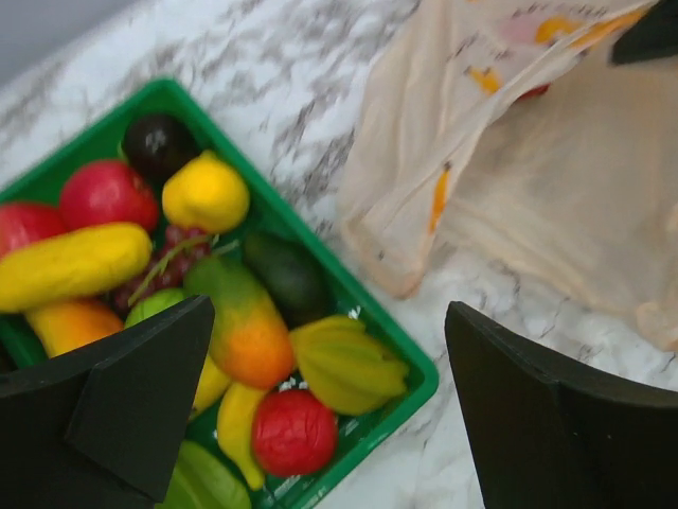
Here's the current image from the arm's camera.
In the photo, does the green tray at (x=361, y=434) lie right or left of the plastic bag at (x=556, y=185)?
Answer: left
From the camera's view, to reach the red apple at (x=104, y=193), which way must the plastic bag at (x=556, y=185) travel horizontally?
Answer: left
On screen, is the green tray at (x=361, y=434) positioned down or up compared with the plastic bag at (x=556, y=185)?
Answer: down
